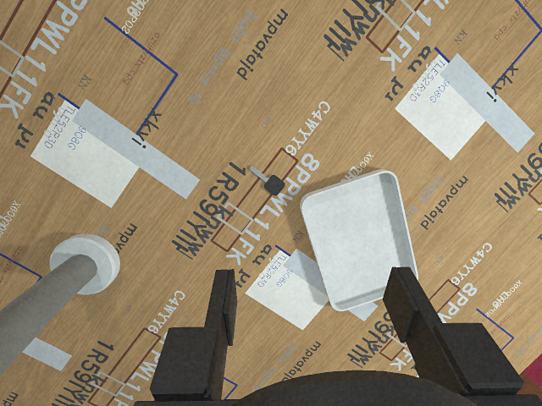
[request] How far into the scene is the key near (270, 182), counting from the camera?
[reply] about 42.3 cm
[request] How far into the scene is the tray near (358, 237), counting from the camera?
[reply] about 45.5 cm
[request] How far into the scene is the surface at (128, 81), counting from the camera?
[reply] about 38.0 cm
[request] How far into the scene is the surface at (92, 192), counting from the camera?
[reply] about 41.0 cm
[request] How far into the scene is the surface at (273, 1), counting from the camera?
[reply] about 37.1 cm
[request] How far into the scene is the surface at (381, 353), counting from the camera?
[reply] about 51.5 cm
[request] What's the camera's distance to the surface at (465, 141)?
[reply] about 43.5 cm
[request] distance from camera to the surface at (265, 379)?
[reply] about 50.9 cm
